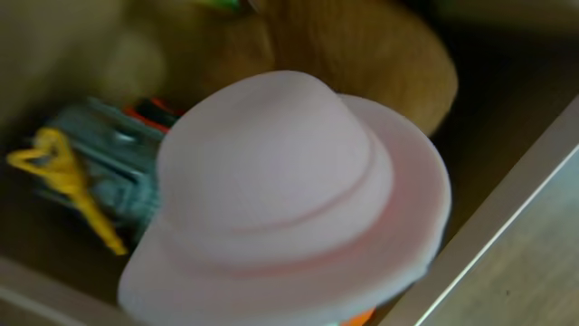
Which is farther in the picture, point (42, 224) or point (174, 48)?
point (174, 48)

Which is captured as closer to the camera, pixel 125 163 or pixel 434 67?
pixel 434 67

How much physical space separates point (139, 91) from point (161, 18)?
0.045 meters

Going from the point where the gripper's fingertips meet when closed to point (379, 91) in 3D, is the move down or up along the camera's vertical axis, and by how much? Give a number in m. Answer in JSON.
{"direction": "up", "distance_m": 0.060}

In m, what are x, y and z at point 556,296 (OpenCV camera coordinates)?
(0.207, 0.104, 0.227)

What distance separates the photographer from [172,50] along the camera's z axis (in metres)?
0.173

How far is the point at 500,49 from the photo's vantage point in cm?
14.1

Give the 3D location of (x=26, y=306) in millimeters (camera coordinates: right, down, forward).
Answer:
(-86, 47, 95)

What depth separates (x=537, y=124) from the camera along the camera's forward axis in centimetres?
10.8

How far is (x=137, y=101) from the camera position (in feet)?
0.590

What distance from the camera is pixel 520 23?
4.65 inches

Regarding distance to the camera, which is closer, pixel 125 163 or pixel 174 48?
pixel 125 163

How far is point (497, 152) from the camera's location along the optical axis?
0.118 metres

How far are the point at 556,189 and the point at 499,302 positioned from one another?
0.318 ft

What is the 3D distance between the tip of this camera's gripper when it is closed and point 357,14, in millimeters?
93

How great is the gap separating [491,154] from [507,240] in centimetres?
13.7

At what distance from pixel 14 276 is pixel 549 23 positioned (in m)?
0.213

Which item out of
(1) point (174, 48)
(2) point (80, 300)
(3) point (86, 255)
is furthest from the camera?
(1) point (174, 48)

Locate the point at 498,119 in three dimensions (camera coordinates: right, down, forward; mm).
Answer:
(91, -20, 128)

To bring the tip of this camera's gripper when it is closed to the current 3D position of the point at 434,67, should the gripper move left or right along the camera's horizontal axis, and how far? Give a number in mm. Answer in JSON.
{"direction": "right", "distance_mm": 54}

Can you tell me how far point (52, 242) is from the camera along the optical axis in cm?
12.3

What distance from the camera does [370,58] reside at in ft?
0.349

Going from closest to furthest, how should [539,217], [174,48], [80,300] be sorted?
[80,300] < [174,48] < [539,217]

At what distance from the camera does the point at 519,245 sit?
0.712ft

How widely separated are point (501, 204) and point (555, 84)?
0.170 feet

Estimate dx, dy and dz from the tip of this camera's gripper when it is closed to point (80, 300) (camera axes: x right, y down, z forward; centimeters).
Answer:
(-7.4, 1.5, 0.8)
